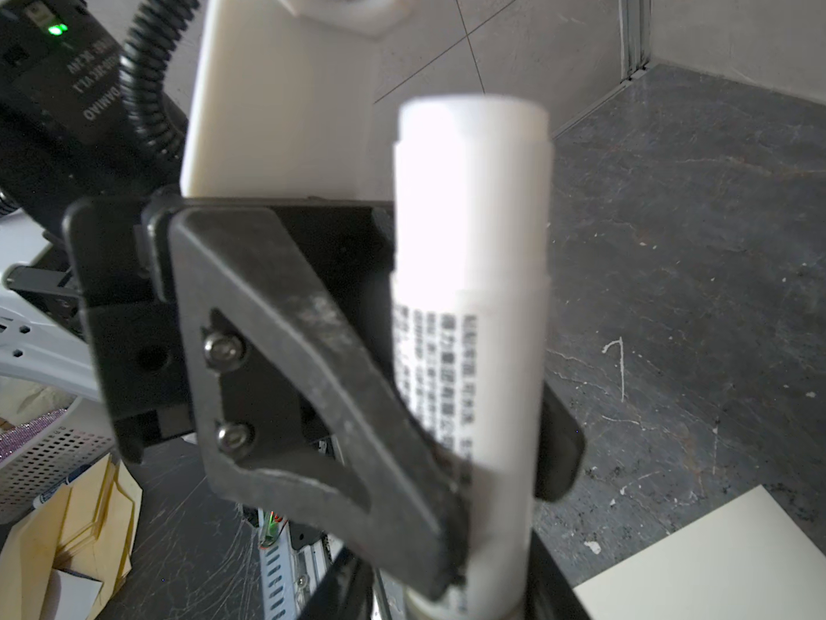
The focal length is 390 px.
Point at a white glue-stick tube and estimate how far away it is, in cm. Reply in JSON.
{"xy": [473, 150], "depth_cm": 4.9}
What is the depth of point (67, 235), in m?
0.085
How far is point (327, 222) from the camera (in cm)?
10.6
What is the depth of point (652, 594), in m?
0.297
